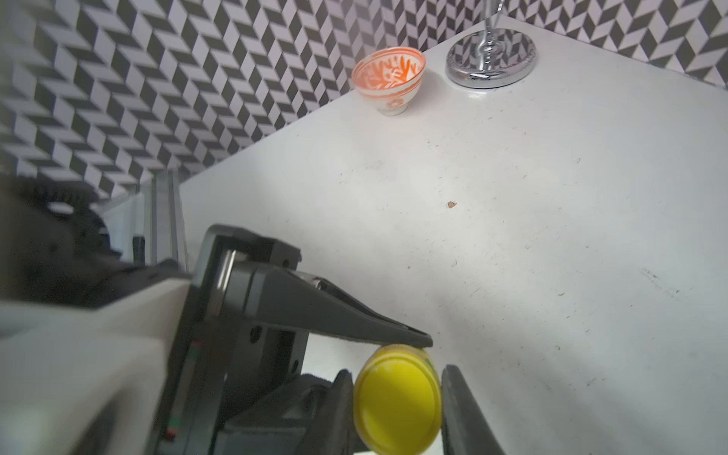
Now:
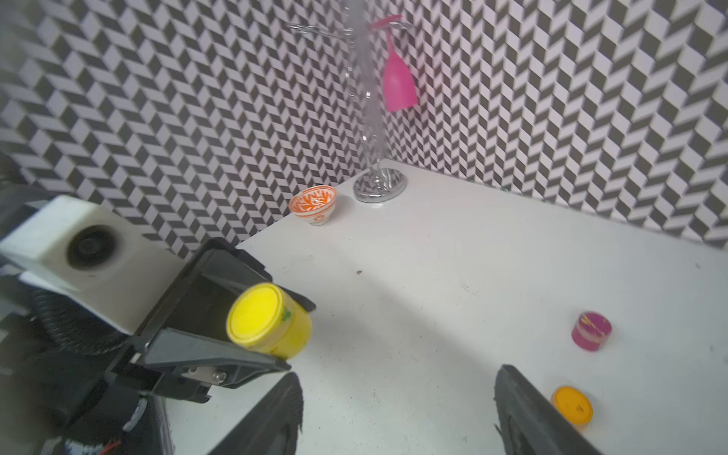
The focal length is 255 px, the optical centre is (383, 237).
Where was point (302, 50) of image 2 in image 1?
out of view
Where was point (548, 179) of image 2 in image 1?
out of view
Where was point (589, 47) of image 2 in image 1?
out of view
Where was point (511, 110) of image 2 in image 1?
out of view
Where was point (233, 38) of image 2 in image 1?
out of view
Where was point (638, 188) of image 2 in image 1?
out of view
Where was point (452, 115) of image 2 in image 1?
out of view
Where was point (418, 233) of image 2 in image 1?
[557, 153]
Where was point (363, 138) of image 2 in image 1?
out of view
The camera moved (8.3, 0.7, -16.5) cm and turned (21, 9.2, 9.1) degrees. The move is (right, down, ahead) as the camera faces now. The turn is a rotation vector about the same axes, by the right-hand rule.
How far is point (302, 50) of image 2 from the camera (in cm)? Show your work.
Same point in image 1: out of view, so can't triangulate
Estimated depth: about 62.2 cm
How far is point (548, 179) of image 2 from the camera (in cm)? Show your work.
Same point in image 1: out of view, so can't triangulate
Estimated depth: about 52.4 cm
